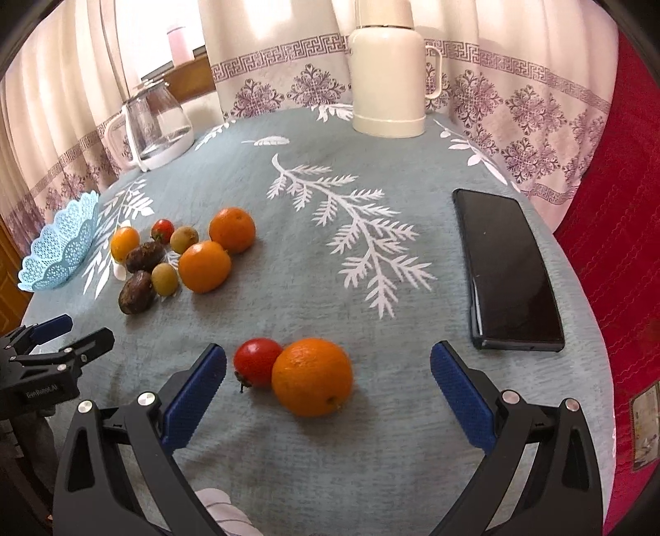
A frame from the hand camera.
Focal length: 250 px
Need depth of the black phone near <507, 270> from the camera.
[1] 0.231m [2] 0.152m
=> [2]
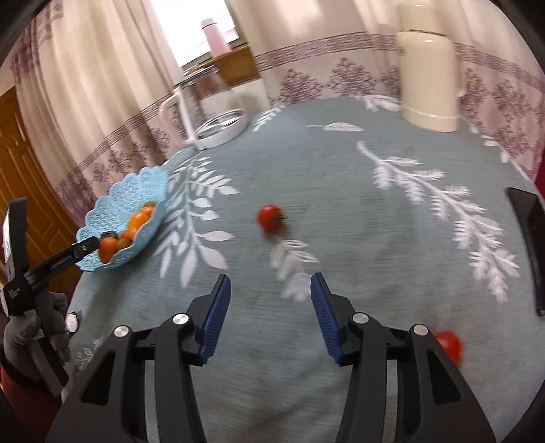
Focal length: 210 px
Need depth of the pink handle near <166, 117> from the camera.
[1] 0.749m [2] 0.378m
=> [2]
